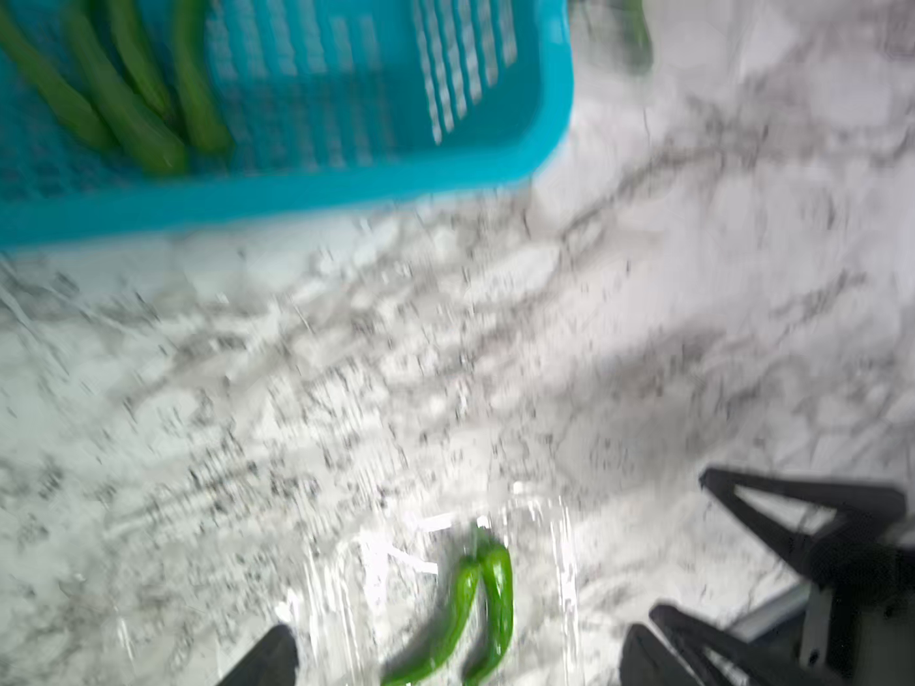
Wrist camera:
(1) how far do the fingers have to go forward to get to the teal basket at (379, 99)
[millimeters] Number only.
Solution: 217
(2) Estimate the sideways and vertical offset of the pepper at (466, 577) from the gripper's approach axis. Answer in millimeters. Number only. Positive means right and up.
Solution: 13, -129
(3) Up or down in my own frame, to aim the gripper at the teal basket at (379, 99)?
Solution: up
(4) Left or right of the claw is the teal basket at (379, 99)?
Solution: left
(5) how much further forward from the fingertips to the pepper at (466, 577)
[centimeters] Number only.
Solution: 13.4
